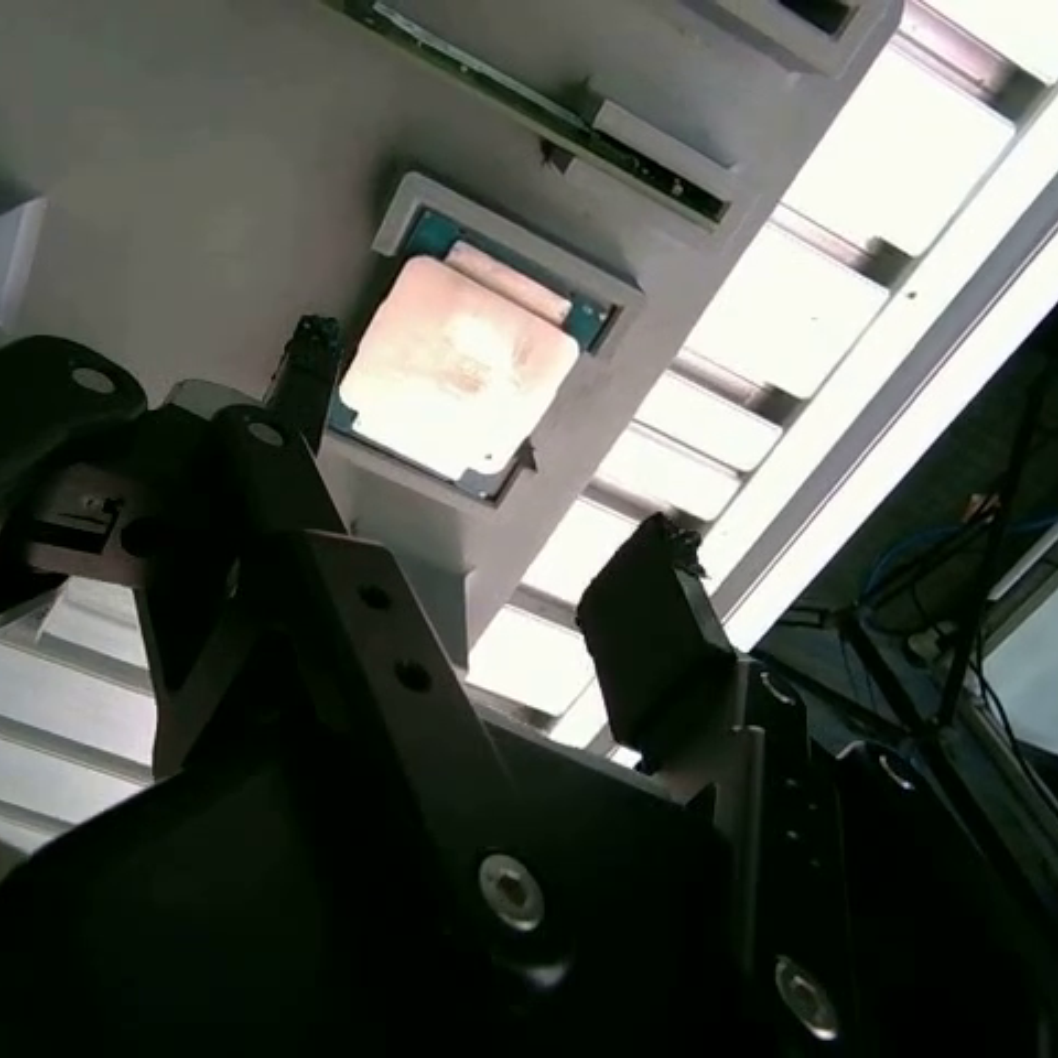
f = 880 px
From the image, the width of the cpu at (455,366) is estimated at 0.043 metres.
